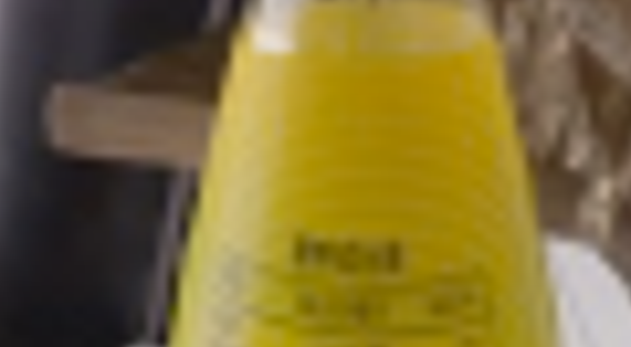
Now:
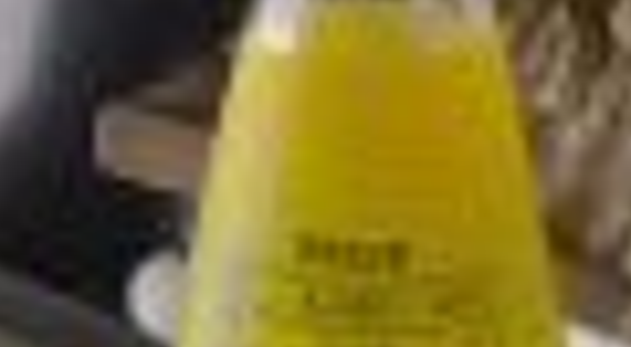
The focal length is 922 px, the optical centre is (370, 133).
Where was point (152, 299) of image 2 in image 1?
out of view
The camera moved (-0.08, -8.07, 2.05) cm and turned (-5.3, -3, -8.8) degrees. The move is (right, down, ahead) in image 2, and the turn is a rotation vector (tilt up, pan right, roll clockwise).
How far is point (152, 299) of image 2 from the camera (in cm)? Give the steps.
Match in image 1: out of view, so can't triangulate
Depth by eye ≈ 249.8 cm
